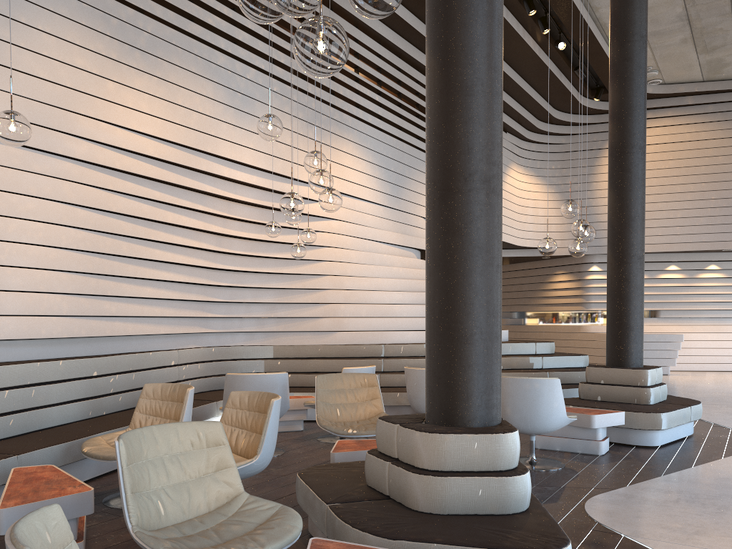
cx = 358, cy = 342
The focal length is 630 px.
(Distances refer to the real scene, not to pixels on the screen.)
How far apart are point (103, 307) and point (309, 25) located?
170 inches

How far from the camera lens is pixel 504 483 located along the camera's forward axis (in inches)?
109

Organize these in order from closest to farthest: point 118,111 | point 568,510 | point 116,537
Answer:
point 116,537
point 568,510
point 118,111

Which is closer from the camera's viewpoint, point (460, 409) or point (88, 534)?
point (460, 409)

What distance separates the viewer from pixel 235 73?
655 cm

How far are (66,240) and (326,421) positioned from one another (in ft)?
8.34

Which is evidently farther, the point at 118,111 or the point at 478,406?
the point at 118,111

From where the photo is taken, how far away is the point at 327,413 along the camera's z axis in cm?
525

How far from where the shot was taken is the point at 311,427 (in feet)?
23.8

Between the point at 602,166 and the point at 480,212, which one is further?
the point at 602,166

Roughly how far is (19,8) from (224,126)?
2.12 m

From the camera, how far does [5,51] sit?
4555 mm

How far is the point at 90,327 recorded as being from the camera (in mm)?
5397

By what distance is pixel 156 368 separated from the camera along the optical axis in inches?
256

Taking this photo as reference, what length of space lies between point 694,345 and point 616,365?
31.5ft

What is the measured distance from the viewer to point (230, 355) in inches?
306

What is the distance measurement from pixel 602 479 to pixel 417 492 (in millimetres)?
2610

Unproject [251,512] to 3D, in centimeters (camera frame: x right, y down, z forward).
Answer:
(-46, 74, 273)

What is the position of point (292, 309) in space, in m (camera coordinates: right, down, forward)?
(-0.84, -0.42, 7.98)

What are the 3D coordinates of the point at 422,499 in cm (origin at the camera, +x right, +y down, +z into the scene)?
(28, 70, 280)

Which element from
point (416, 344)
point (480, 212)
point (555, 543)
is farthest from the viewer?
point (416, 344)

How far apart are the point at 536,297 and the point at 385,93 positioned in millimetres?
8626

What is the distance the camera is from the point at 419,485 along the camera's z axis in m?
2.81
